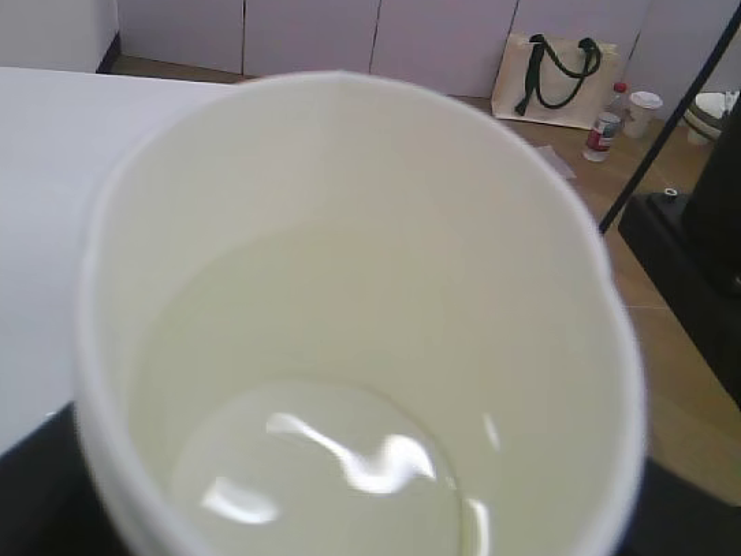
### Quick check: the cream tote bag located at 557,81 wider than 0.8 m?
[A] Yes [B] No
[B] No

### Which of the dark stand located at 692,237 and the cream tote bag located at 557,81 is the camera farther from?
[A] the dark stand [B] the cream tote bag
[B] the cream tote bag

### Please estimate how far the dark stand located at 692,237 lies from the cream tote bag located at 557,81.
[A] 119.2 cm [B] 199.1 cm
[B] 199.1 cm

